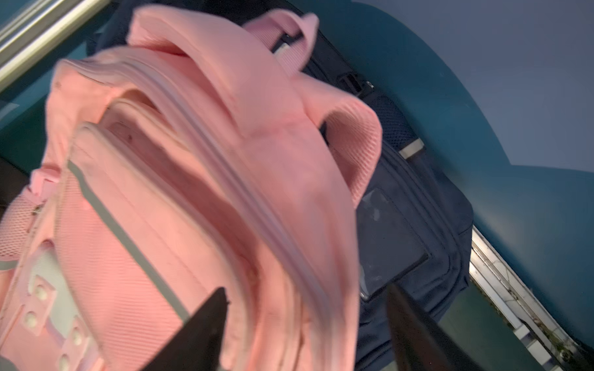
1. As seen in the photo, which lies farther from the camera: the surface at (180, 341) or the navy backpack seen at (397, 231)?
The navy backpack seen at (397, 231).
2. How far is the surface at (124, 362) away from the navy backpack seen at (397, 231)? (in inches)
9.2 inches.
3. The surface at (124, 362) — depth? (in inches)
5.6 inches.
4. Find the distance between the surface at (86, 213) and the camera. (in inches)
6.4 inches.
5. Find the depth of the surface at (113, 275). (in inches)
6.1 inches.
